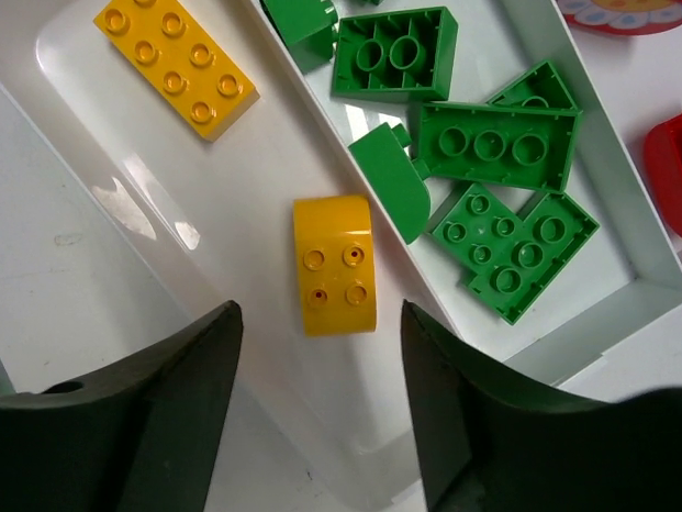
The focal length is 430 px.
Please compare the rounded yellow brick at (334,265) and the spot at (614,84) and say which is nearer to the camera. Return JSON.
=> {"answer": "rounded yellow brick at (334,265)"}
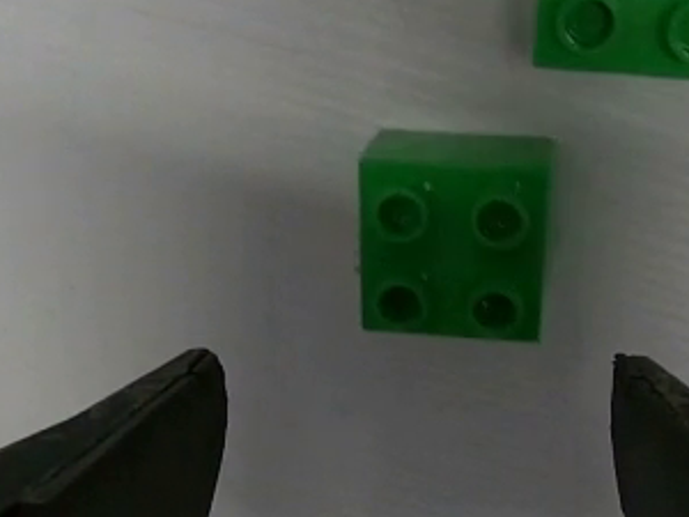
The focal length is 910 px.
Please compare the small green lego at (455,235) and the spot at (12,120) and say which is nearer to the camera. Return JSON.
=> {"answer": "small green lego at (455,235)"}
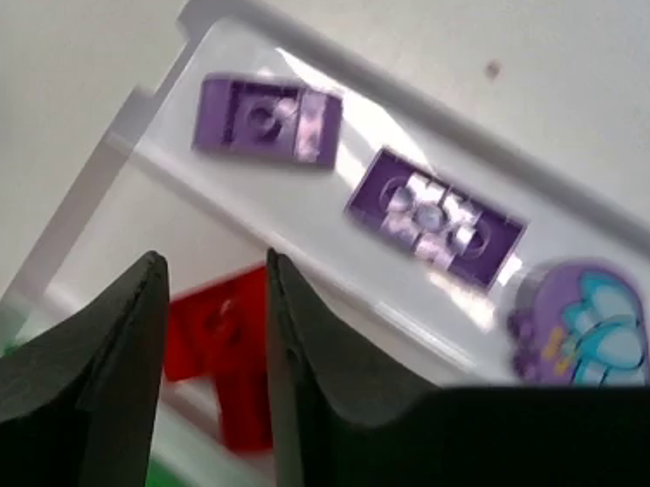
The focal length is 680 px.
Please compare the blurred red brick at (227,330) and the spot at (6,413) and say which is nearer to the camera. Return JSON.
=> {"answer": "spot at (6,413)"}
